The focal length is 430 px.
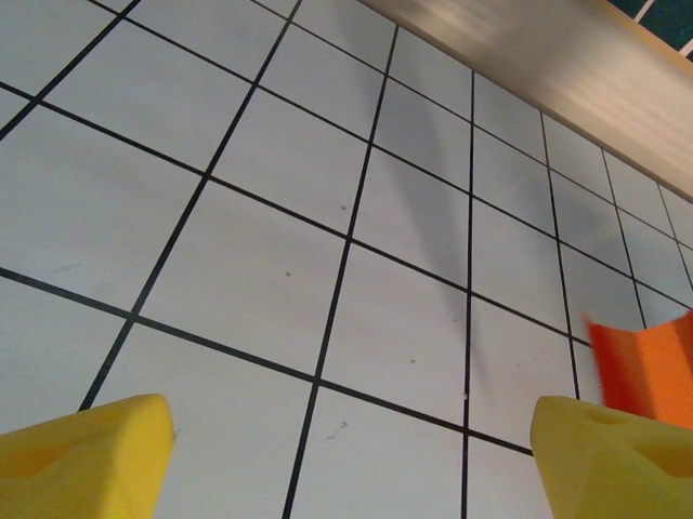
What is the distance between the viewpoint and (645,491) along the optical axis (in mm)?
61

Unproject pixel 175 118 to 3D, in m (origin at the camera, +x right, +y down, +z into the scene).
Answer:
(-0.109, -0.093, 0.276)

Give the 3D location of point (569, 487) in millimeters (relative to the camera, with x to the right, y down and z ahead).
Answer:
(42, 43, 80)

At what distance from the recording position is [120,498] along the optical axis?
7.5 centimetres

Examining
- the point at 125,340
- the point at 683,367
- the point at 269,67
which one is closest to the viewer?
the point at 125,340

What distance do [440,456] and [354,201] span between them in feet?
0.572

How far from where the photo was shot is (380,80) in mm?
395

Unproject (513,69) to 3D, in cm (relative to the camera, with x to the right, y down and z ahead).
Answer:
(20.1, -22.9, 50.5)

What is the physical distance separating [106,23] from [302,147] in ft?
0.509

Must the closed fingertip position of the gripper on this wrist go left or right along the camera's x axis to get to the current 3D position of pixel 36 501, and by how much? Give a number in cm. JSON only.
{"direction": "left", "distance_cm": 4.2}

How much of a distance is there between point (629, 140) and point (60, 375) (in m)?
0.650

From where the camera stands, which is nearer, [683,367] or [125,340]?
[125,340]

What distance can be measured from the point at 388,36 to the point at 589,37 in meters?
0.228

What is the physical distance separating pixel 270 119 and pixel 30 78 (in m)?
0.143

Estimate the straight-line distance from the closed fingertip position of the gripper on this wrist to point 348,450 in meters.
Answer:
0.144

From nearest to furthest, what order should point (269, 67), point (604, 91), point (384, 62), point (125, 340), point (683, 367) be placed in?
1. point (125, 340)
2. point (683, 367)
3. point (269, 67)
4. point (384, 62)
5. point (604, 91)

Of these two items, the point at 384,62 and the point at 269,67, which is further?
the point at 384,62

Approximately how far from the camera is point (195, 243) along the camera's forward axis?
9.47 inches

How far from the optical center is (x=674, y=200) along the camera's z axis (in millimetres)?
558

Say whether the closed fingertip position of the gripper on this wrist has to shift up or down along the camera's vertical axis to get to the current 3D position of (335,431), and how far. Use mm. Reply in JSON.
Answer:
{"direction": "down", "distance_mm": 55}

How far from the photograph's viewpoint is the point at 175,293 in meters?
0.222

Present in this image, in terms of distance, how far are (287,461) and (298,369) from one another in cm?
4.6

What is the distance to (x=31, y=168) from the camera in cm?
22.1

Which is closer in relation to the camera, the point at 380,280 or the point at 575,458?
the point at 575,458

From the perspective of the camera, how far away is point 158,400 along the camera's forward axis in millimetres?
89

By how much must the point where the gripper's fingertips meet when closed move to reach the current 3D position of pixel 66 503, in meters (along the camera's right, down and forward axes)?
(-0.041, 0.001, -0.033)

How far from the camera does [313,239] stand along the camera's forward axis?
277 millimetres
